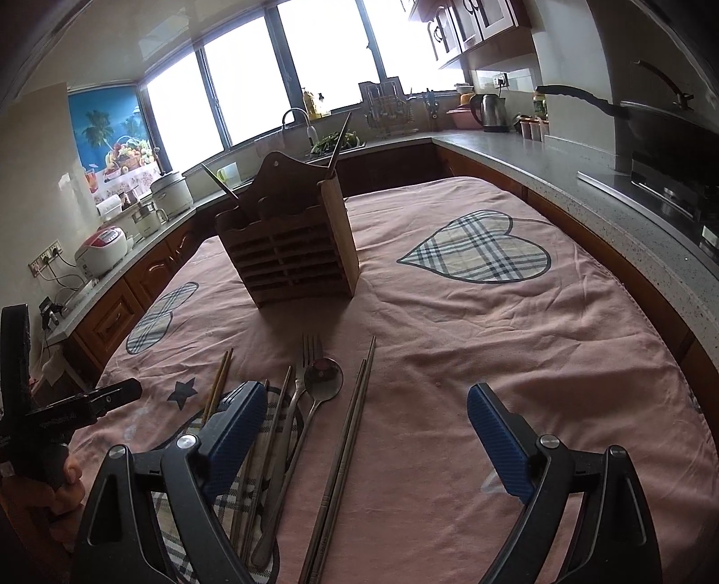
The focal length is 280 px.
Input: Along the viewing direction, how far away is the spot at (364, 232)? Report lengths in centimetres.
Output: 46.7 cm.
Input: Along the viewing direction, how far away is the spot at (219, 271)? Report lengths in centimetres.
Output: 51.1 cm.
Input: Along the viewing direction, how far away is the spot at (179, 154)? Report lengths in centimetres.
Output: 178.8 cm.
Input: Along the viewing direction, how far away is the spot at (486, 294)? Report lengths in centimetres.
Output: 26.9 cm.
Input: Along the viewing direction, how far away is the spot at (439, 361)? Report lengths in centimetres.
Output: 21.7 cm.
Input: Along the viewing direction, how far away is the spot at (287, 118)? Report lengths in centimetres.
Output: 157.1 cm.
